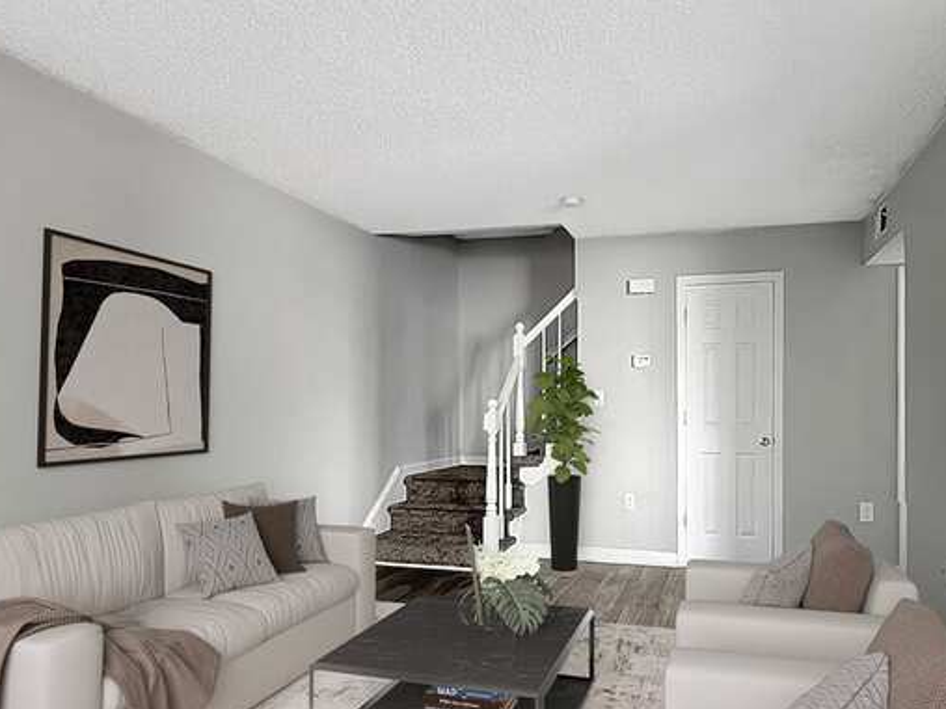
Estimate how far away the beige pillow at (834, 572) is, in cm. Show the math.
Endpoints: (835, 520), (835, 612)
Actual size ≈ 29.7 cm
Apparent size = 612 - 520 = 92 px
Focal length ≈ 680 px
Distance from the camera = focal length × actual size / apparent size = 680 × 29.7 / 92 = 219.5 cm
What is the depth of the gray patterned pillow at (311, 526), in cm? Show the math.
Endpoints: (303, 497), (315, 563)
Actual size ≈ 33.5 cm
Apparent size = √((315 - 303)² + (563 - 497)²) = 67 px
Distance from the camera = focal length × actual size / apparent size = 680 × 33.5 / 67 = 340.0 cm
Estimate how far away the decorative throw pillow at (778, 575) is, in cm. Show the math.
Endpoints: (743, 602), (811, 545)
Actual size ≈ 29.4 cm
Apparent size = √((811 - 743)² + (602 - 545)²) = 89 px
Distance from the camera = focal length × actual size / apparent size = 680 × 29.4 / 89 = 224.6 cm
